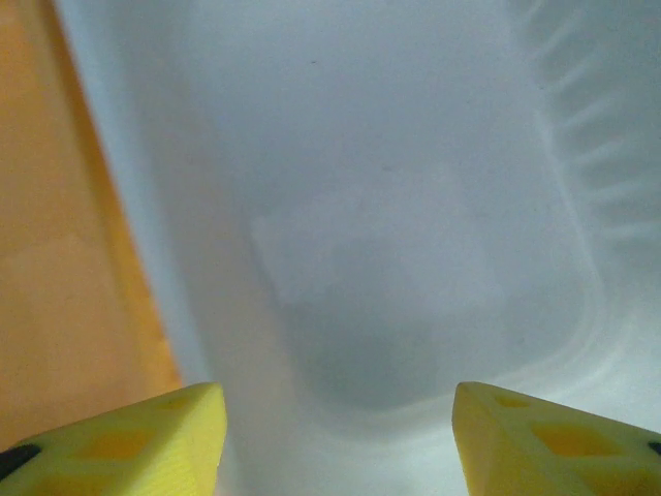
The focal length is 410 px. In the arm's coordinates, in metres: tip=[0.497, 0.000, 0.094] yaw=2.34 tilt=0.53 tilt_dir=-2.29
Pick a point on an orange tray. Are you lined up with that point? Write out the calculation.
Orange tray: at (41, 206)
Where the gripper would land: (345, 348)
Gap right in the picture ~ -0.133 m
Gap up in the picture ~ 0.061 m
Picture right, in the arm's axes = (cos(yaw), sin(yaw)) = (cos(2.34), sin(2.34)) = (-0.696, 0.718)
Picture up, in the arm's axes = (-sin(yaw), cos(yaw)) = (-0.718, -0.696)
Move = gap right * picture right + gap up * picture up = -0.133 * (-0.696, 0.718) + 0.061 * (-0.718, -0.696) = (0.049, -0.138) m
Target = tip + move = (0.497, 0.000) + (0.049, -0.138) = (0.546, -0.138) m
Length of the move = sqrt(0.049**2 + (-0.138)**2) = 0.146 m
Lined up (within 0.02 m)? 0.146 >= 0.02, so no
